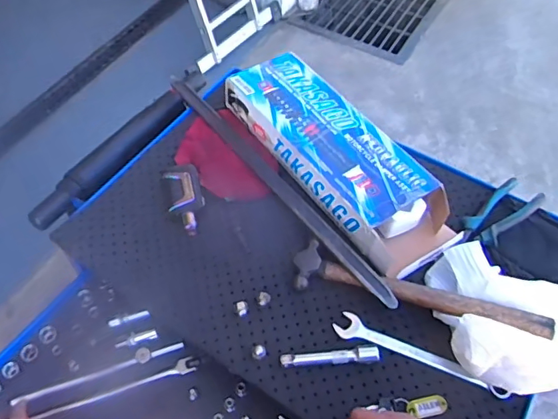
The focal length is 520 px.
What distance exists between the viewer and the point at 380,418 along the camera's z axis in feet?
1.921

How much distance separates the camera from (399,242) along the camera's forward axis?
2.539ft

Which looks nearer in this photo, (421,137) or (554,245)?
(554,245)

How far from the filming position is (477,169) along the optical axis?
7.045 feet

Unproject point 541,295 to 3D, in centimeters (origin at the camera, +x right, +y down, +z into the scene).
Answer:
(33.9, 11.1, 67.6)

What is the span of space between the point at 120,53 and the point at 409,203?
209.0 cm

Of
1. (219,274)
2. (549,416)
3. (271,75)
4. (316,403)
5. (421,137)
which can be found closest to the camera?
(316,403)

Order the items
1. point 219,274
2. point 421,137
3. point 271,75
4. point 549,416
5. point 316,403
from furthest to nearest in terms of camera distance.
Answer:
point 421,137
point 549,416
point 271,75
point 219,274
point 316,403

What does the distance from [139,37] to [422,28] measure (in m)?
1.380

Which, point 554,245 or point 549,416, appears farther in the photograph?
point 549,416

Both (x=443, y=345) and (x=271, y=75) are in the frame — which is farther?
(x=271, y=75)

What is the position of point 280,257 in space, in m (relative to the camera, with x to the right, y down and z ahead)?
(0.002, 0.069, 0.744)

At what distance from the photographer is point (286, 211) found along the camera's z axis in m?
0.771

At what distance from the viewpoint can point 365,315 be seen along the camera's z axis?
2.291 ft

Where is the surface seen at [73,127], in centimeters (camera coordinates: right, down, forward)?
(-87.8, -34.9, 218.3)

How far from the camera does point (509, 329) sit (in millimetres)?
621

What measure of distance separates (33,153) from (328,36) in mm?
1494

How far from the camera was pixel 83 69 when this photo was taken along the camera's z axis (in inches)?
91.91

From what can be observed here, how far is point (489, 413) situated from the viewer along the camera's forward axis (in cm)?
64.0

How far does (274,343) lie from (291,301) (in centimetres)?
6.4

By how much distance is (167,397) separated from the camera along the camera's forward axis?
0.707 m

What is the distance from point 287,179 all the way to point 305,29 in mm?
1913

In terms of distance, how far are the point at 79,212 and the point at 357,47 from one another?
78.07 inches
